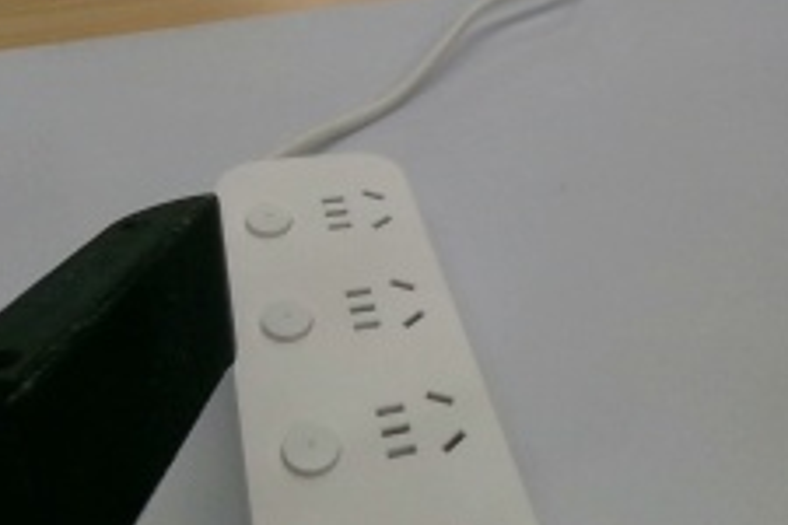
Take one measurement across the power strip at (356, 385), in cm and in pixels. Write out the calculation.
Real size ~ 6.5 cm
Endpoints: (241, 399), (477, 371)
Size in the image = sqrt((477 - 241)**2 + (399 - 371)**2) = 238 px
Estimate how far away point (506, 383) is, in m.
0.26
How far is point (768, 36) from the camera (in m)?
0.48
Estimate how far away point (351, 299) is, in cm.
23.2
